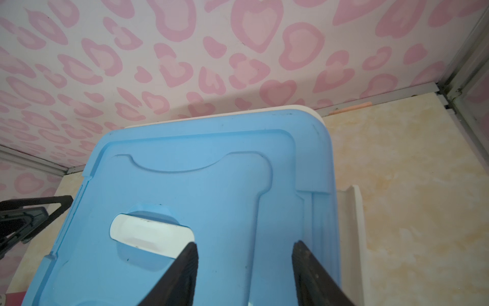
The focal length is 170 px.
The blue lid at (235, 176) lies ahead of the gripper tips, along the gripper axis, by 0.068 meters.
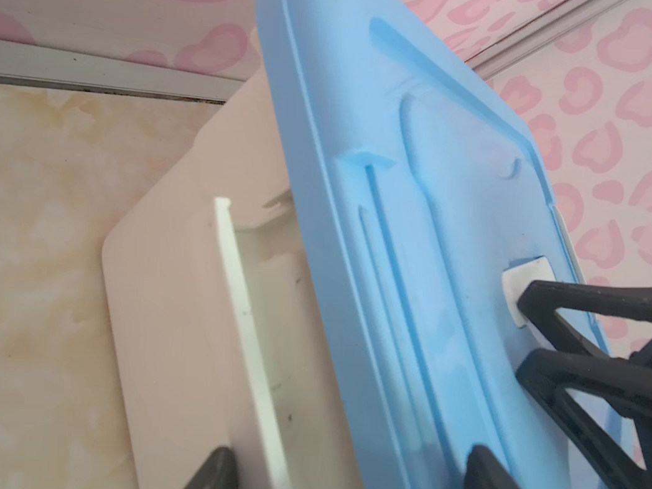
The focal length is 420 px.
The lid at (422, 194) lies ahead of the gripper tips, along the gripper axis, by 0.064 meters.
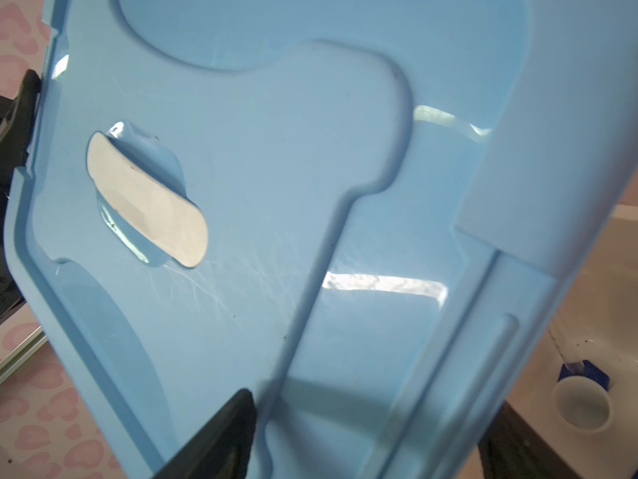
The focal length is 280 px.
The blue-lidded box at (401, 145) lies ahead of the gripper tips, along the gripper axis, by 0.012 meters.
